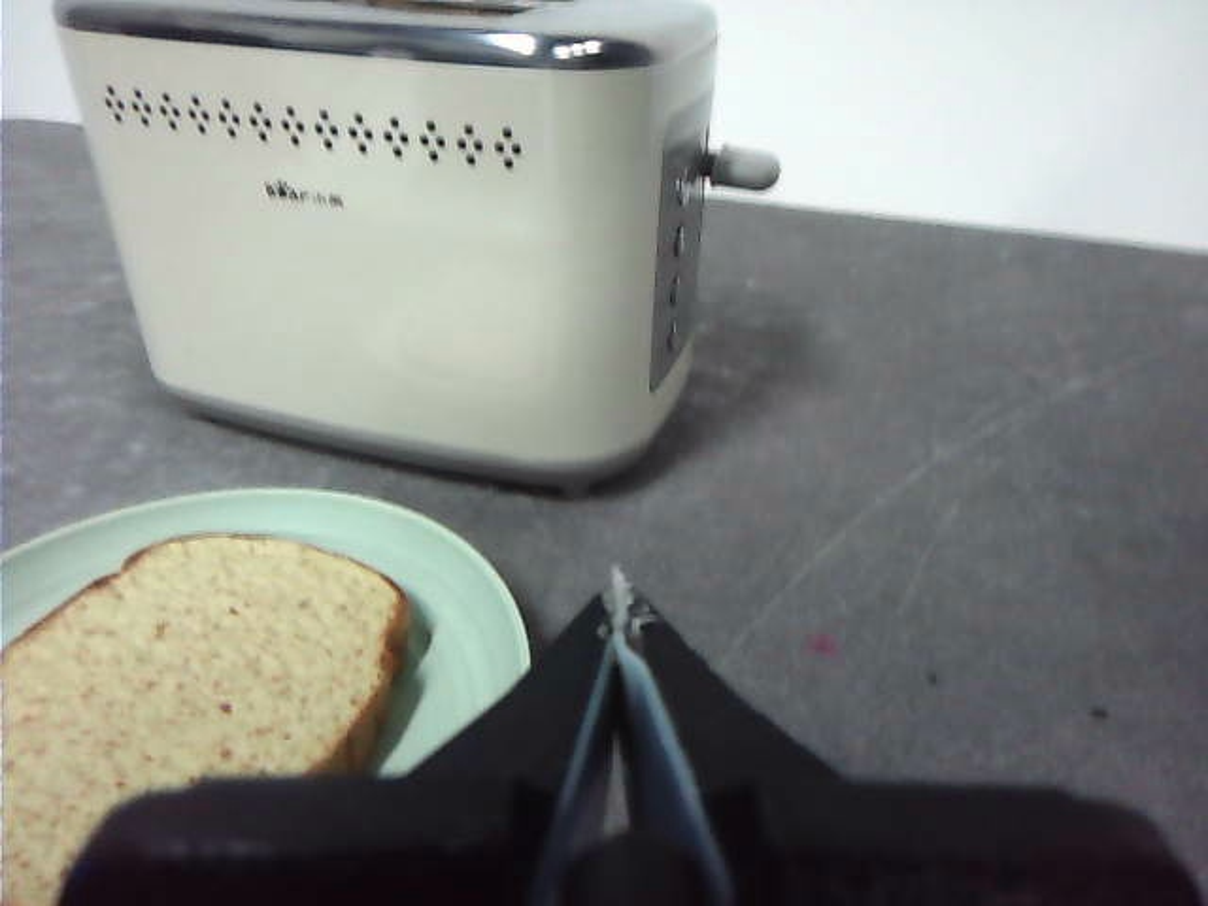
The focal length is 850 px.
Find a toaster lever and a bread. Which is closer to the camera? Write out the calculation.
Toaster lever: pixel (740, 168), depth ≈ 35.4 cm
Bread: pixel (172, 661), depth ≈ 25.3 cm
Depths: 25.3 < 35.4
Closer: bread
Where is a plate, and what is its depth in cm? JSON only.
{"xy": [476, 629], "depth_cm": 28.2}
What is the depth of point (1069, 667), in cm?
29.4
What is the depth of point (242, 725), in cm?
23.6
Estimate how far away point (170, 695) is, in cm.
24.3
